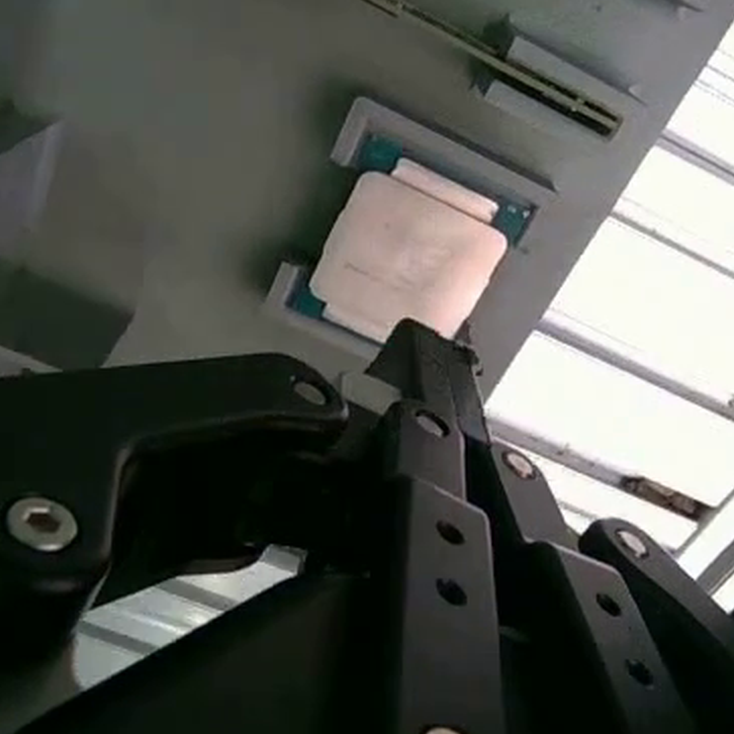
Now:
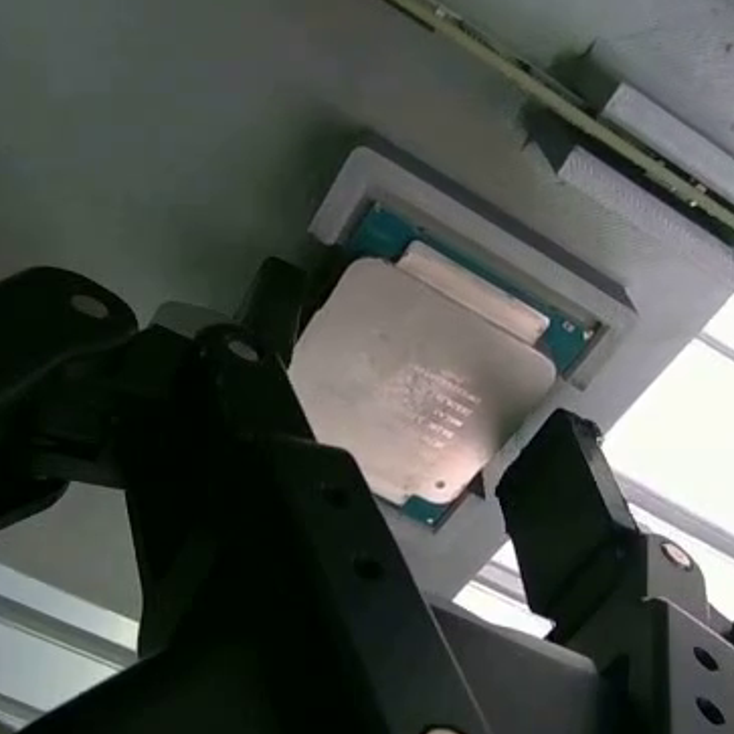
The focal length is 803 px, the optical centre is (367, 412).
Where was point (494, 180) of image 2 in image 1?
[453, 115]
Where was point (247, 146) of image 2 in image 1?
[285, 108]
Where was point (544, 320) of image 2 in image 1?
[495, 206]
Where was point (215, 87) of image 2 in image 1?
[261, 70]
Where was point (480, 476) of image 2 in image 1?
[466, 330]
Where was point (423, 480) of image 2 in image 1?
hidden
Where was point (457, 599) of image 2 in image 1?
hidden
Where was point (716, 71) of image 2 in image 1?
[592, 25]
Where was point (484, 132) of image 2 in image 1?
[442, 82]
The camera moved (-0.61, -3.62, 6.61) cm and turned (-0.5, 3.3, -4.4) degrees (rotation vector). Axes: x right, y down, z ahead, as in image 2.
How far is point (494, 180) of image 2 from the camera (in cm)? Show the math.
Same point in image 1: (453, 115)
Lens distortion: small
With the camera's turn undone = (453, 115) rotated by (0.5, -3.3, 4.4) degrees = (429, 114)
Disparity in y = 114 - 180 = -66 px
Pixels from centre = 114 - 412 = -298 px
Depth = (focal length × move down - pixels from centre × move ahead) / disparity = (803 × (-3.62) - (-298) × 6.61) / (-66) = (-2906.86 - (-1969.78)) / (-66) = -937.08 / (-66) = 14.2 cm
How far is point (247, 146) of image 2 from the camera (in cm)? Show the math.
Same point in image 1: (285, 108)
Lens distortion: small
With the camera's turn undone = (285, 108) rotated by (0.5, -3.3, 4.4) degrees = (262, 91)
Disparity in y = 91 - 146 = -55 px
Pixels from centre = 91 - 412 = -321 px
Depth = (focal length × move down - pixels from centre × move ahead) / disparity = (803 × (-3.62) - (-321) × 6.61) / (-55) = (-2906.86 - (-2121.81)) / (-55) = -785.05 / (-55) = 14.3 cm
